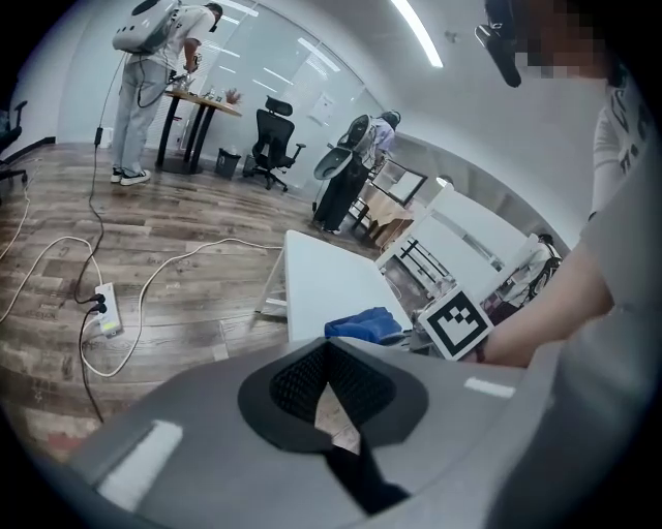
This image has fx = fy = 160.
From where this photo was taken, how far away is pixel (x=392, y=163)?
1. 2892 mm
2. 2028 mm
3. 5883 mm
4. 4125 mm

2. 2028 mm

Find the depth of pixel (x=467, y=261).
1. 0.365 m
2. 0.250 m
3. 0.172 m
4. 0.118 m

1. 0.365 m

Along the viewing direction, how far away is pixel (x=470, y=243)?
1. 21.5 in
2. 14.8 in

2. 14.8 in

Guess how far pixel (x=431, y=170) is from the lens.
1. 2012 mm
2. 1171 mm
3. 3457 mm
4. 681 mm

3. 3457 mm

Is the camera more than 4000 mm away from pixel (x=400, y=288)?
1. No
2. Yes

1. No

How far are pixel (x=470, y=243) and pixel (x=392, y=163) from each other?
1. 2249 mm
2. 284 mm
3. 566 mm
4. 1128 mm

1. 2249 mm

